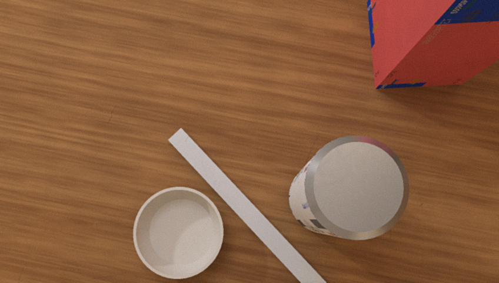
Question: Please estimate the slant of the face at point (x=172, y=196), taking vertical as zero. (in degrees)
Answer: 26

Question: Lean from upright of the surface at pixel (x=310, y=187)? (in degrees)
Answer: 47

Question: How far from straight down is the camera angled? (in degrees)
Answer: 9

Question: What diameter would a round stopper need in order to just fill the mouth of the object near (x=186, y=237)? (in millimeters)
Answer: 61

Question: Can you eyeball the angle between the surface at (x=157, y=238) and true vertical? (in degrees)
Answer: 90

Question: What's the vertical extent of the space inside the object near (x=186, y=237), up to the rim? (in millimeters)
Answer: 16

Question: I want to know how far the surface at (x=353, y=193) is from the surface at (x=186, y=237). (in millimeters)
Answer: 167

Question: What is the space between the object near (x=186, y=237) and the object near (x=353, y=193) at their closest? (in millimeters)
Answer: 52

